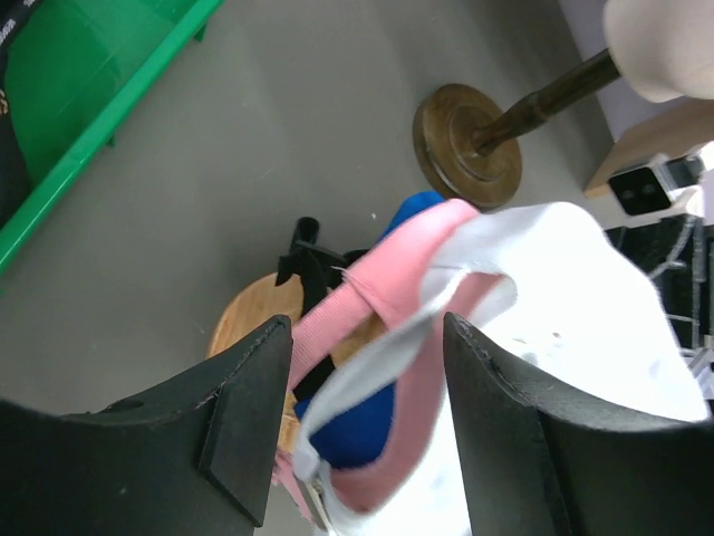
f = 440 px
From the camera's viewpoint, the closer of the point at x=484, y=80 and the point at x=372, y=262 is the point at x=372, y=262.
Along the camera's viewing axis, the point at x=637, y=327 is seven inches out.
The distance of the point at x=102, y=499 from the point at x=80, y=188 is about thirteen inches.
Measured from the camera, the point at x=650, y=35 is eleven inches away.
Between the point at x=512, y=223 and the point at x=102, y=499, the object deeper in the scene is the point at x=512, y=223.
